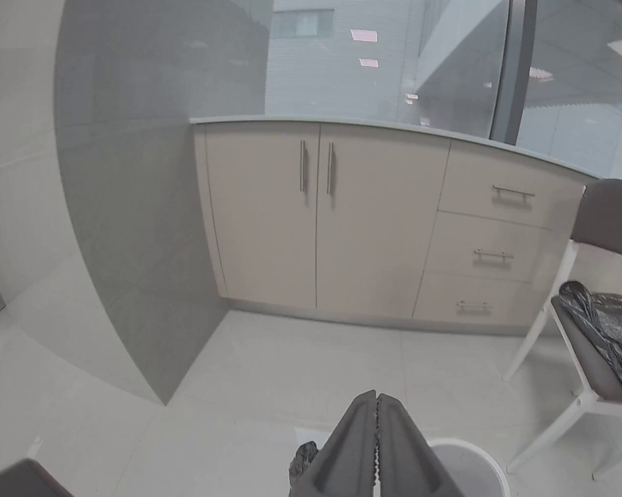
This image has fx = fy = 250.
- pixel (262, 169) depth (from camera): 0.781 m.
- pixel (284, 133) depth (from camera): 0.717 m.
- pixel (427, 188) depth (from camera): 0.687 m.
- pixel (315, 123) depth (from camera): 0.685 m.
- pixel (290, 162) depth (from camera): 0.753 m.
